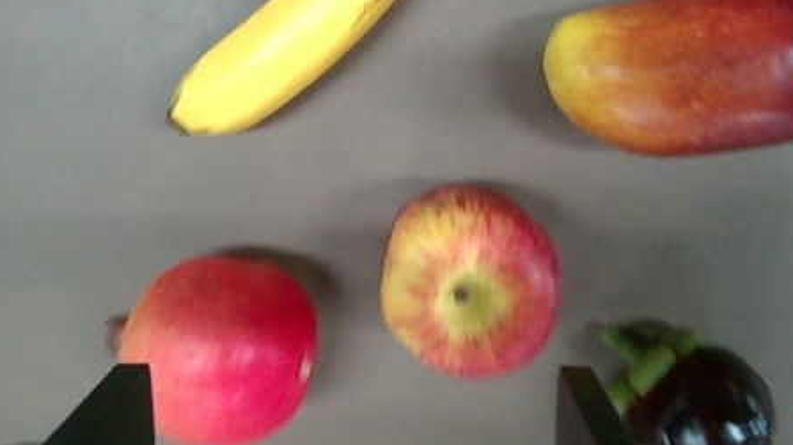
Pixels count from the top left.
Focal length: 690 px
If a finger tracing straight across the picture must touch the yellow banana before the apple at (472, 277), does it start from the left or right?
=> left
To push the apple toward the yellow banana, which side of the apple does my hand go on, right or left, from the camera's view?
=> right
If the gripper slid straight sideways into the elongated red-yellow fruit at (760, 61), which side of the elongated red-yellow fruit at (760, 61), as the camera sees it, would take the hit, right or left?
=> left
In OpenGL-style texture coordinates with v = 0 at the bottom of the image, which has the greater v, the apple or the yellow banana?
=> the yellow banana
